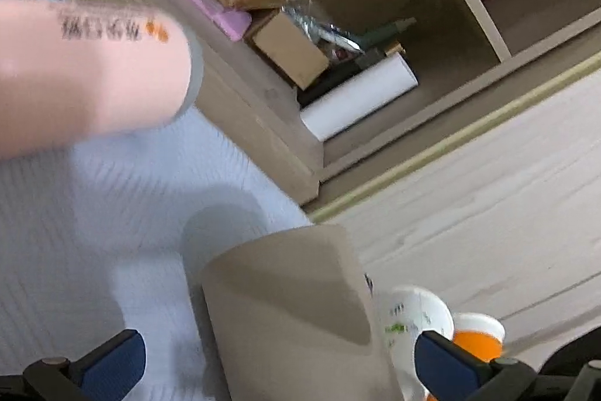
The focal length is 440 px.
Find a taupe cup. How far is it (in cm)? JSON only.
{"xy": [300, 328], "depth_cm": 17.0}
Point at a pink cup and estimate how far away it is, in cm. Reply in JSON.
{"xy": [66, 76], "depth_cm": 13.0}
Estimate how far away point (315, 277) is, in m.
0.176
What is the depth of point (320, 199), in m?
0.637
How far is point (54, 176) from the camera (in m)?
0.170
